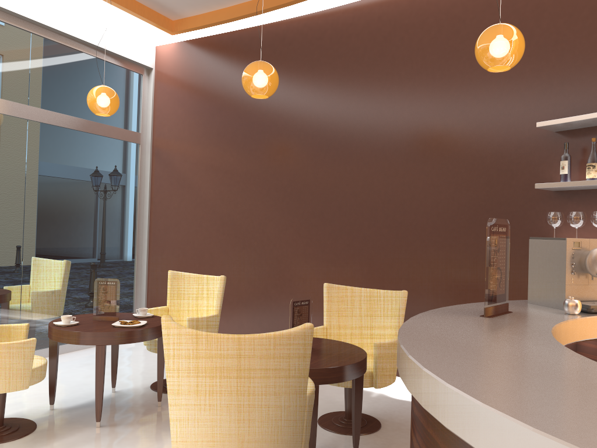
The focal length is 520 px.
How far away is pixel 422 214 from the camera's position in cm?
474

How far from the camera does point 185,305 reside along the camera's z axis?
16.5 ft

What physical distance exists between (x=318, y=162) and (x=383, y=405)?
2.51 m

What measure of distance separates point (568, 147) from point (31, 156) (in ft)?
16.4

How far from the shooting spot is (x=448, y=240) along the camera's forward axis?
15.0ft

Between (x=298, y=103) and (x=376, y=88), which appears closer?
(x=376, y=88)

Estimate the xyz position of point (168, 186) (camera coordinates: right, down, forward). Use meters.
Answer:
(-1.66, -0.47, 6.59)

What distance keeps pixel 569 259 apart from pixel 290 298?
3537mm

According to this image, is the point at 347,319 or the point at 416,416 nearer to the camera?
the point at 416,416

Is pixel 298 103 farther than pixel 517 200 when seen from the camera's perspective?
Yes

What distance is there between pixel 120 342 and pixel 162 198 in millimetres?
3195

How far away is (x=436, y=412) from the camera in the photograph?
3.95 feet

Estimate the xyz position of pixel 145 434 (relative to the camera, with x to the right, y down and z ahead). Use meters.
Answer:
(-1.05, 1.45, 3.56)

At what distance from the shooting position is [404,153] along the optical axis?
488cm

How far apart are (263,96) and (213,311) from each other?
6.62ft

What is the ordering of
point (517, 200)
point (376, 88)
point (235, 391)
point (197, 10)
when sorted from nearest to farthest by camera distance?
point (235, 391), point (517, 200), point (376, 88), point (197, 10)

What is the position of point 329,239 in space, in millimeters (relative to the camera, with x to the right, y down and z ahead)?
(325, 161, 5383)

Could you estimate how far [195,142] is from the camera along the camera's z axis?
21.0 ft

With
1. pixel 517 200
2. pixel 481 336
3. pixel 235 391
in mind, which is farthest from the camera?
pixel 517 200

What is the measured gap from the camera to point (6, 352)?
326 centimetres

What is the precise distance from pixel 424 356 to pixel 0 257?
493cm

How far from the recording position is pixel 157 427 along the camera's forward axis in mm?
3696

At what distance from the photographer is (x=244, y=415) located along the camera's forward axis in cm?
222
